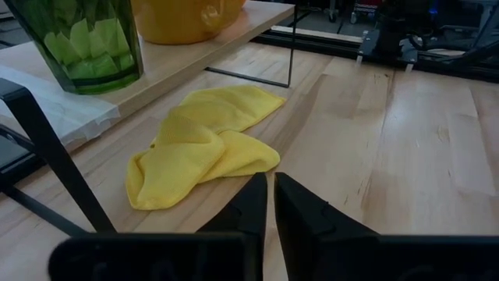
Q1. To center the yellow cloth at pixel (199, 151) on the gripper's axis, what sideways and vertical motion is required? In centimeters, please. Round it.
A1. Left 7 centimeters / down 5 centimeters.

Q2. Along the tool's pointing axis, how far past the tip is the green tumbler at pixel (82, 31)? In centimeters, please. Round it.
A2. 8 centimeters.

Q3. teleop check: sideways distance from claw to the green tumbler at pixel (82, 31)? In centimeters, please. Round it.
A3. Left 12 centimeters.

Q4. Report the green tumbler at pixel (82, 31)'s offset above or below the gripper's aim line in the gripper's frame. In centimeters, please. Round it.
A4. Up 7 centimeters.

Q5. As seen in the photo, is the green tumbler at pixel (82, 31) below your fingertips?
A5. No.

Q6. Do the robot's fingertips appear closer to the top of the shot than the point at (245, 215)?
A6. Yes.

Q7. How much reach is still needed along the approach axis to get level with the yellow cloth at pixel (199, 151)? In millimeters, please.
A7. 171 millimeters.

